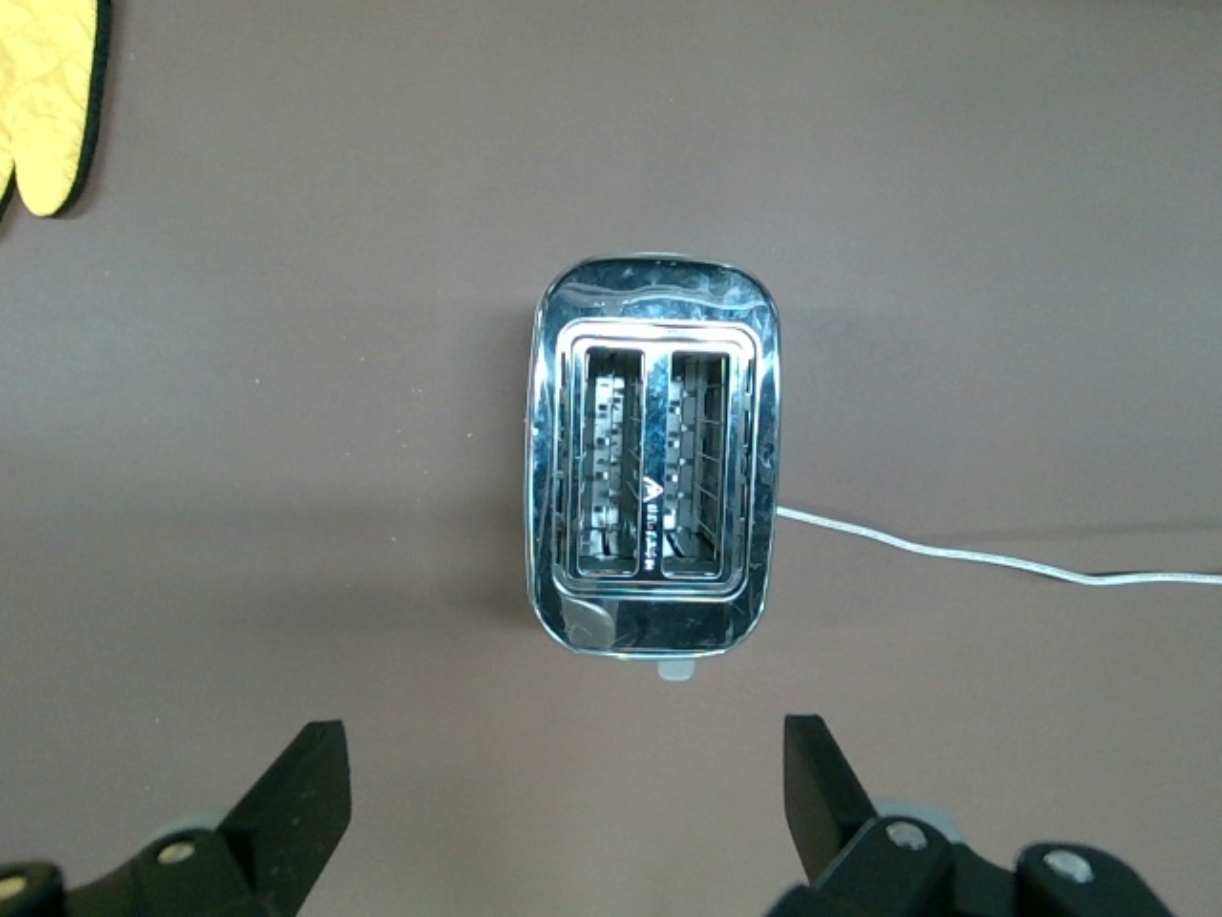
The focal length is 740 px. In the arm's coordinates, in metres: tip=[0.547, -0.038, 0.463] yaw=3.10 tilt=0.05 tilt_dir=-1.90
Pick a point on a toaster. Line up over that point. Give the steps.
Toaster: at (653, 480)
Where the gripper would land: (587, 522)
Offset right in the image ≈ 0.042 m
Offset up in the image ≈ 0.028 m
Image right, in the arm's axes = (cos(yaw), sin(yaw)) = (cos(3.10), sin(3.10)) = (-0.999, 0.042)
Image up, in the arm's axes = (-sin(yaw), cos(yaw)) = (-0.042, -0.999)
Move = offset right * image right + offset up * image up = 0.042 * (-0.999, 0.042) + 0.028 * (-0.042, -0.999) = (-0.043, -0.026) m
Goal = tip + move = (0.547, -0.038) + (-0.043, -0.026) = (0.504, -0.064) m
Distance to move = sqrt((-0.043)^2 + (-0.026)^2) = 0.050 m
Lined up before the move (within 0.02 m)? 0.050 >= 0.02, so no
